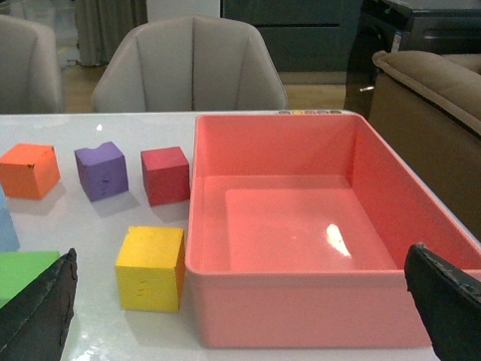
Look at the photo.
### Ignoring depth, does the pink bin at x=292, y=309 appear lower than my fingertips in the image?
yes

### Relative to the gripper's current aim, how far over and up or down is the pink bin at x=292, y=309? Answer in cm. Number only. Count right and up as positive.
7.5, -19.8

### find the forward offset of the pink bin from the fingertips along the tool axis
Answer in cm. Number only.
15.3

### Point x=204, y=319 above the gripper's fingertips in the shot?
no

